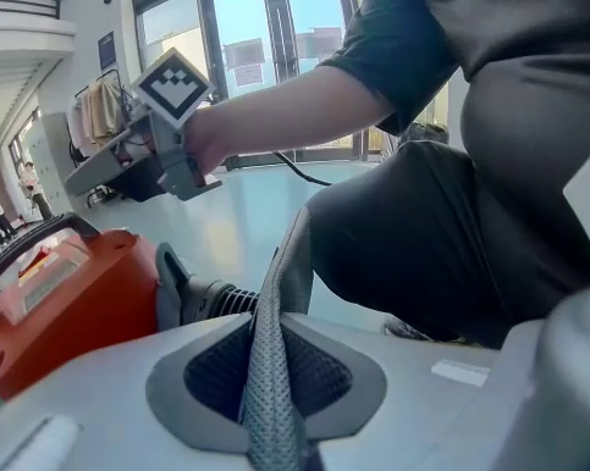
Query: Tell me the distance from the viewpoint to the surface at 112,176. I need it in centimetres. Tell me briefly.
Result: Roughly 12.8 cm.
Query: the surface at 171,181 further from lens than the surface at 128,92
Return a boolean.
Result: false
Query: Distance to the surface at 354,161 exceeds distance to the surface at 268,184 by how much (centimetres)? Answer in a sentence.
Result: The surface at 354,161 is farther by 49.0 cm.
